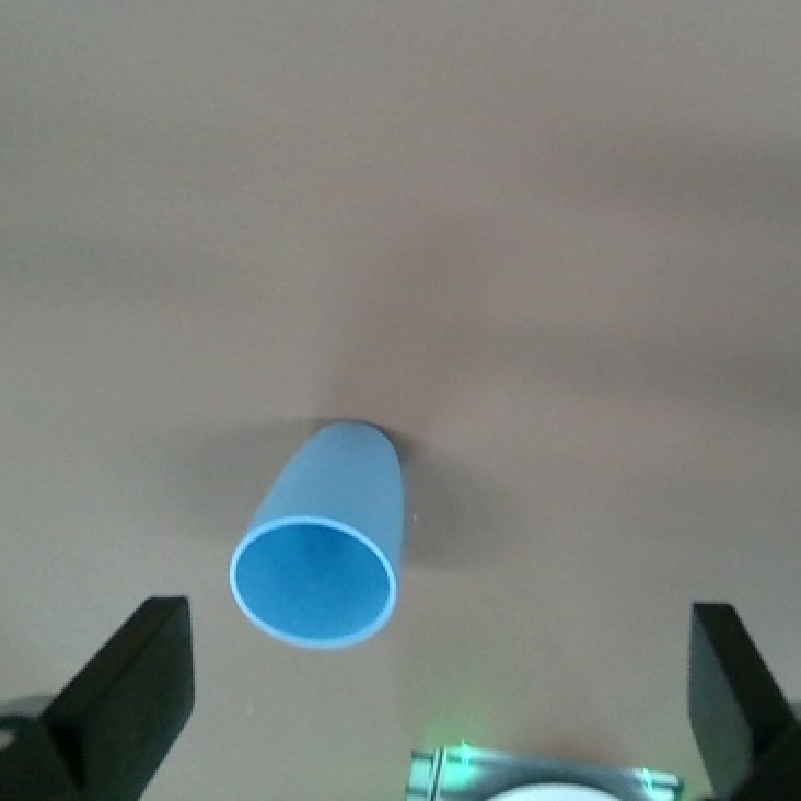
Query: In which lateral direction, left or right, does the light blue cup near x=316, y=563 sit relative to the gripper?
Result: left
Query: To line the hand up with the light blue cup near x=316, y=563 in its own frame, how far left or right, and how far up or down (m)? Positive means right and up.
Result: (-0.086, -0.104)
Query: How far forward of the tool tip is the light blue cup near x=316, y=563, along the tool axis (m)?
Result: 0.273
